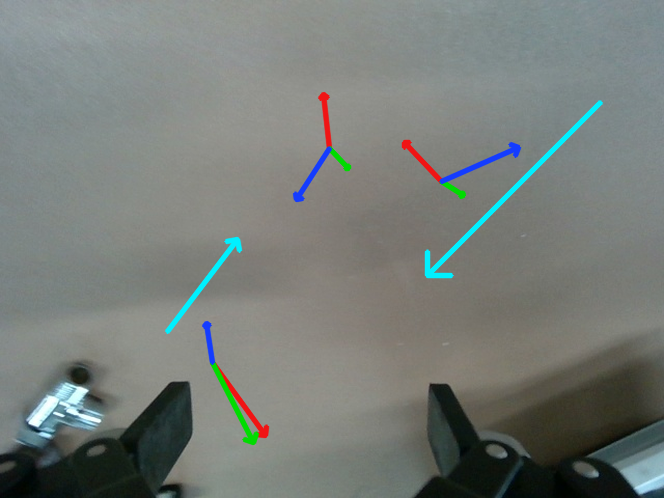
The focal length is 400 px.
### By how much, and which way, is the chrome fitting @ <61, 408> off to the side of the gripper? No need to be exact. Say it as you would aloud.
Sixteen centimetres to the left.

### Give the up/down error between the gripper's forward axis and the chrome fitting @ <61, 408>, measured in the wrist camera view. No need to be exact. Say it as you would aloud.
Four centimetres down.

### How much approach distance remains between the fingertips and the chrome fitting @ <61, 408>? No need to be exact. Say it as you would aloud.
Eight centimetres.

